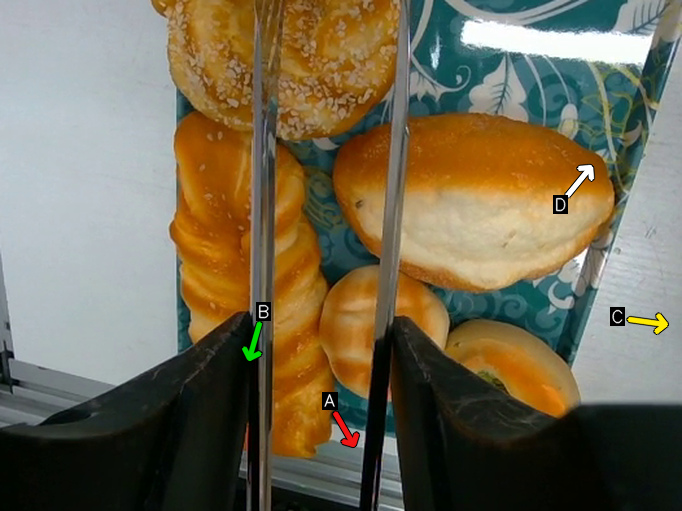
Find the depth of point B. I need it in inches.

about 5.5 in

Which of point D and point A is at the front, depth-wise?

point D

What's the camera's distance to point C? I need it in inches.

about 12.2 in

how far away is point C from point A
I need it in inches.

about 9.2 in

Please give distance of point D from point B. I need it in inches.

about 8.1 in

